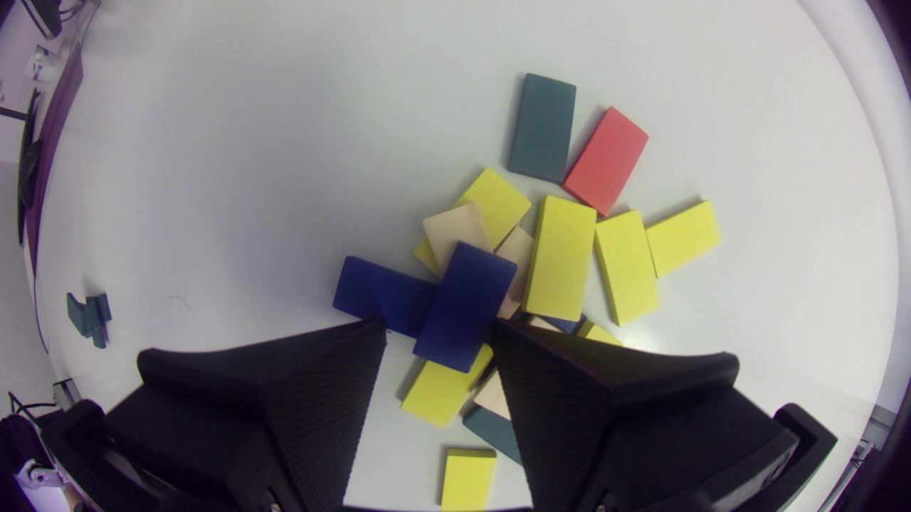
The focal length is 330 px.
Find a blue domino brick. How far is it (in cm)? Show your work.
Position in the image: (479, 272)
Edges: (436, 296), (493, 321)
Size in the image = √((493 - 436)² + (321 - 296)²) = 62 px
Actual size ≈ 2.1 cm
Depth = focal length × actual size / size in the image = 330 × 2.1 / 62 = 11.2 cm
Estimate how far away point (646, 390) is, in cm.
4.5
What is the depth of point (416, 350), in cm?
10.6
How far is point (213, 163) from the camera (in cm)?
13.1
